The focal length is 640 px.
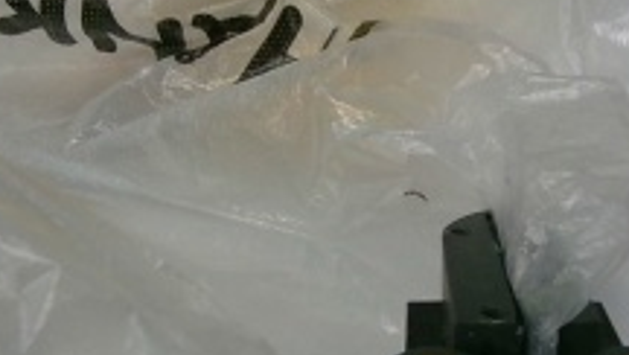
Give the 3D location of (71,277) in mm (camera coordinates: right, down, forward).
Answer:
(-65, 28, 187)

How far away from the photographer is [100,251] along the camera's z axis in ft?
0.607

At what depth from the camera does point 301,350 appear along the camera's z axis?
163mm

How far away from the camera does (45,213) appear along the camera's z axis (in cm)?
19.3

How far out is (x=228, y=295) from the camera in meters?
0.174

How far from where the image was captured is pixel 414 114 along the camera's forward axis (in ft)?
0.565

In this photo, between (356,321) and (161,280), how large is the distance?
5.4cm

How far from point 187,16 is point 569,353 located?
15.6 centimetres

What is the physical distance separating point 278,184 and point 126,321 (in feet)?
0.178

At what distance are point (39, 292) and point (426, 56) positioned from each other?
0.408ft

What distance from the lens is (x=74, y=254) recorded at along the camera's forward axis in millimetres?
188

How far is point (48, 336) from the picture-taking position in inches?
7.21

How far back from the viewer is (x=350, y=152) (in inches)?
6.94

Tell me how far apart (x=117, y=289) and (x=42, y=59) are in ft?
0.252

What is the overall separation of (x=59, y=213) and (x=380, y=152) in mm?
91

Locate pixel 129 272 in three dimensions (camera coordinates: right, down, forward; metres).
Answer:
(-0.048, 0.026, 0.181)

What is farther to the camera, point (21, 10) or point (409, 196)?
point (21, 10)

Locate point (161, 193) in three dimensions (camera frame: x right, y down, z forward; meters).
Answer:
(-0.041, 0.005, 0.186)

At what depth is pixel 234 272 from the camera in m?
0.176
